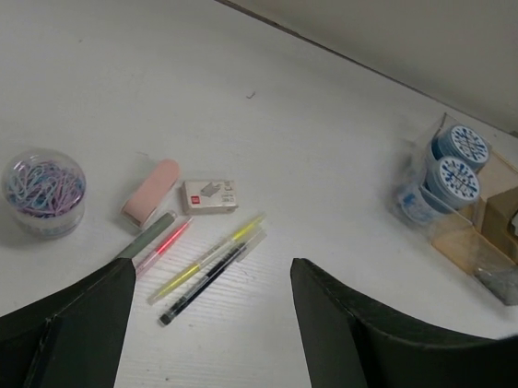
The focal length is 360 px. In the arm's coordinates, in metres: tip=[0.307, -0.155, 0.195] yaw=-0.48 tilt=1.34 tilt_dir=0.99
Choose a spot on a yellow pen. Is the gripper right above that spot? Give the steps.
Yellow pen: pixel (228, 241)
Going straight down, the gripper lands at: (138, 330)
Offset right in the image ≈ 0.079 m
Offset up in the image ≈ 0.090 m
Image right, in the arm's axes = (cos(yaw), sin(yaw)) = (cos(-0.48), sin(-0.48)) = (0.887, -0.462)
Image up, in the arm's axes = (-sin(yaw), cos(yaw)) = (0.462, 0.887)
Move = offset right · image right + offset up · image up = 0.079 · (0.887, -0.462) + 0.090 · (0.462, 0.887) = (0.112, 0.043) m
New position = tip + move = (0.307, -0.155) + (0.112, 0.043) = (0.419, -0.112) m
Length of the move = √(0.112² + 0.043²) = 0.120 m
Lined up (within 0.02 m)? 0.120 ≥ 0.02, so no
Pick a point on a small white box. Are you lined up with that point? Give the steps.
Small white box: pixel (206, 197)
Going straight down, the gripper lands at: (138, 330)
Offset right in the image ≈ 0.052 m
Offset up in the image ≈ 0.128 m
Image right, in the arm's axes = (cos(yaw), sin(yaw)) = (cos(-0.48), sin(-0.48)) = (0.887, -0.462)
Image up, in the arm's axes = (-sin(yaw), cos(yaw)) = (0.462, 0.887)
Move = offset right · image right + offset up · image up = 0.052 · (0.887, -0.462) + 0.128 · (0.462, 0.887) = (0.105, 0.090) m
New position = tip + move = (0.307, -0.155) + (0.105, 0.090) = (0.412, -0.065) m
Length of the move = √(0.105² + 0.090²) = 0.138 m
Lined up (within 0.02 m)? 0.138 ≥ 0.02, so no
